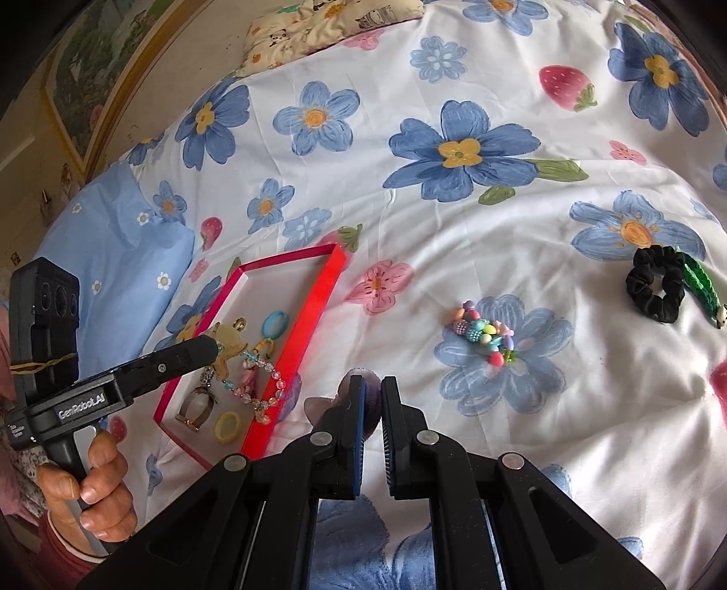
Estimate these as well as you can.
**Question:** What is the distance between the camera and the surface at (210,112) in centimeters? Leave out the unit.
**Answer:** 45.7

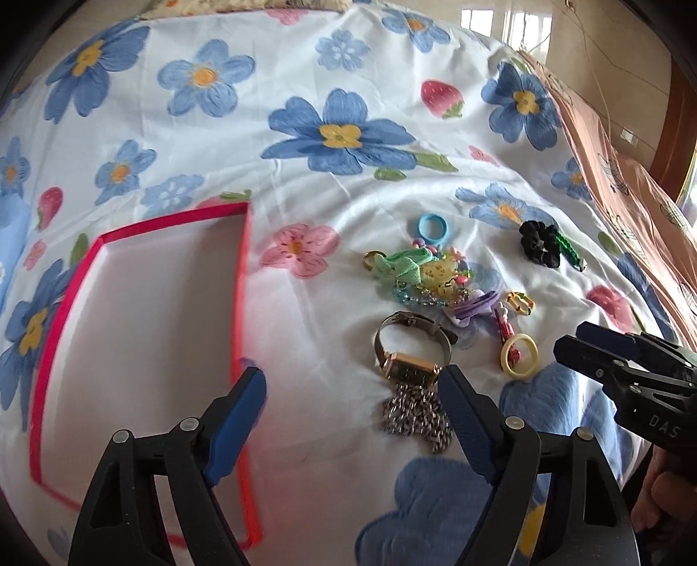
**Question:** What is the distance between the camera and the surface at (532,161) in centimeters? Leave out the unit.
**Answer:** 50.1

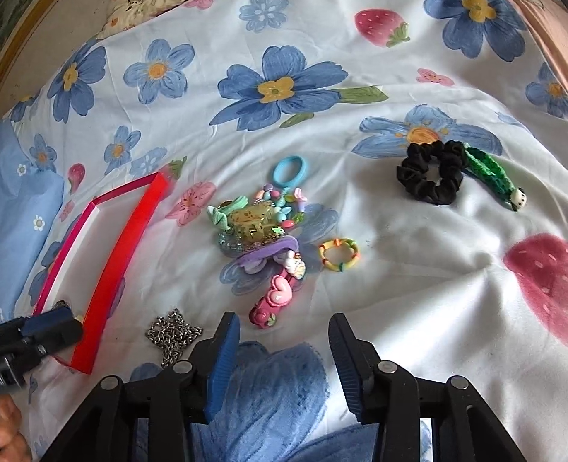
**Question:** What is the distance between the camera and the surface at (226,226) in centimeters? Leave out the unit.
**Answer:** 23.1

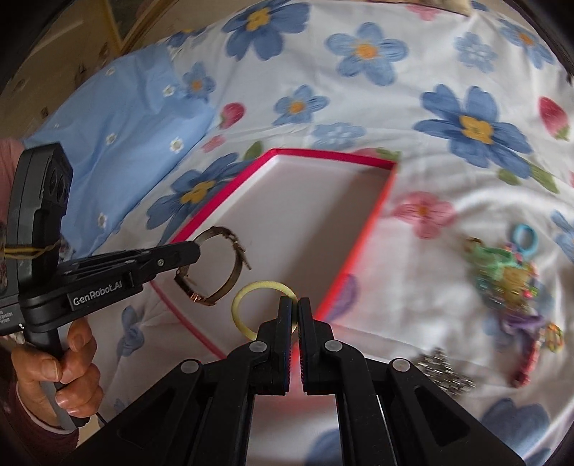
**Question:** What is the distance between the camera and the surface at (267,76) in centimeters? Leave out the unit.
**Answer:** 46.3

